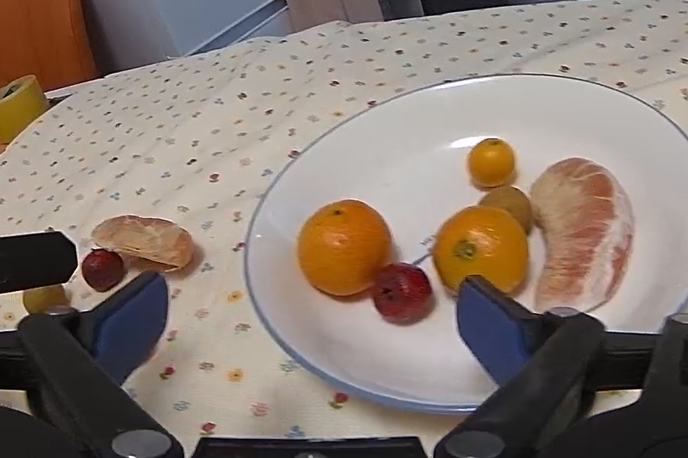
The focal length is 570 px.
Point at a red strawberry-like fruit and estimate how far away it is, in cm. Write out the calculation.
Pixel: (401, 287)
Endpoints: (372, 294), (432, 294)
Size in the image = 432 - 372 = 60 px
True size ≈ 2.5 cm
Depth = focal length × true size / size in the image = 570 × 2.5 / 60 = 23.8 cm
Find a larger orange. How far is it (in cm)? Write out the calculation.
Pixel: (346, 235)
Endpoints: (315, 288), (369, 206)
Size in the image = √((369 - 315)² + (288 - 206)²) = 98 px
True size ≈ 4.2 cm
Depth = focal length × true size / size in the image = 570 × 4.2 / 98 = 24.4 cm
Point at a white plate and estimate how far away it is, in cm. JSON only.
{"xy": [401, 156], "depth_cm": 30.9}
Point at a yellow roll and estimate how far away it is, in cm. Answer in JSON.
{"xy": [20, 102], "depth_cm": 59.3}
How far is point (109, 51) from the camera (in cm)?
124.6
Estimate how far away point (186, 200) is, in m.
0.372
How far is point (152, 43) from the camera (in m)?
1.136
